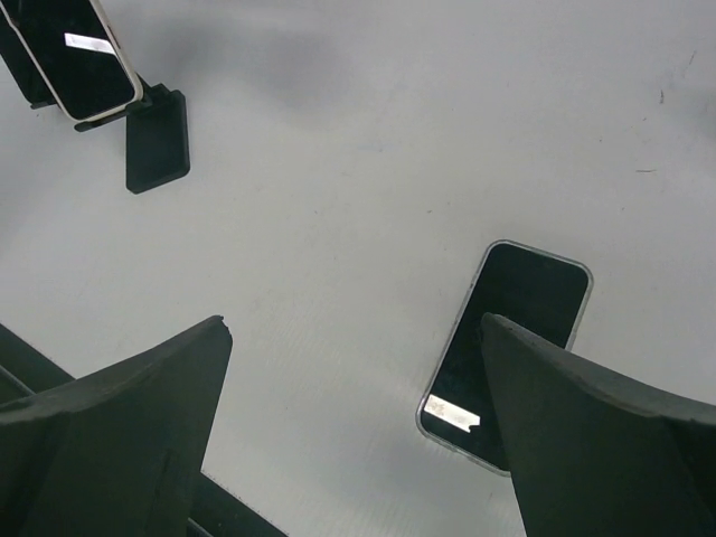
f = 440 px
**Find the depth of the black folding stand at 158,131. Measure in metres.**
0.460

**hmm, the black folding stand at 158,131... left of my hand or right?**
left

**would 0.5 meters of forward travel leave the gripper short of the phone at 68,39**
no

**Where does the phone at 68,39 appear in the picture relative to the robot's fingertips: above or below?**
above

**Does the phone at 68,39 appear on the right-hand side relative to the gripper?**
no

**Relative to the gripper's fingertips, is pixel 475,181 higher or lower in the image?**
higher

